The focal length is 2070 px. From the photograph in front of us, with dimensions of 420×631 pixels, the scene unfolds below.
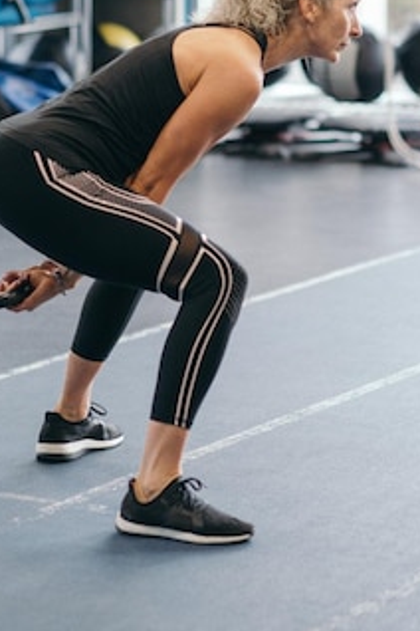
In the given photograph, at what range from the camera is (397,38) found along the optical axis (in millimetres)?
9996

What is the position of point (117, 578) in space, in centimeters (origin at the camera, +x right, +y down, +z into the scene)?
(-18, 53, 418)

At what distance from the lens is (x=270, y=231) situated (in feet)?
26.0

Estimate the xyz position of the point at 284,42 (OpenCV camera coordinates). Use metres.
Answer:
(0.16, -0.58, 4.38)

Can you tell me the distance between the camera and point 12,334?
6.33 metres

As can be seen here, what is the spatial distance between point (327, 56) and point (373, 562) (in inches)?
42.3

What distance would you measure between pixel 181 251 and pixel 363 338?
2076mm

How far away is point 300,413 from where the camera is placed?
5404 mm

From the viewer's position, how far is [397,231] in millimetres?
7939

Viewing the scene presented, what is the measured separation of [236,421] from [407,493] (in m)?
0.72

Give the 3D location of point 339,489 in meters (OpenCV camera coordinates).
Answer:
(0.30, 0.39, 4.75)

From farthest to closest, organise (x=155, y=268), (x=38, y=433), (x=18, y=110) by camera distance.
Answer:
(x=18, y=110) > (x=38, y=433) > (x=155, y=268)

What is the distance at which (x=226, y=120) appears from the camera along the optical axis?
4.24 metres

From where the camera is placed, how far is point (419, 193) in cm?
875

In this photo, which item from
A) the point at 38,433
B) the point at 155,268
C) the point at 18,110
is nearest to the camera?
the point at 155,268

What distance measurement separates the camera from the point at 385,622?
12.8 feet

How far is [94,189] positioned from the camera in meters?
4.31

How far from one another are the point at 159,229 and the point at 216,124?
0.81 ft

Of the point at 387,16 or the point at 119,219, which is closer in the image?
the point at 119,219

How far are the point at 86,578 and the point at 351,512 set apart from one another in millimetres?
696

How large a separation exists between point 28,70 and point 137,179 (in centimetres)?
518

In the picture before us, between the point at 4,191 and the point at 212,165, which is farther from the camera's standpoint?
the point at 212,165

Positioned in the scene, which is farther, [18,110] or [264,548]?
[18,110]
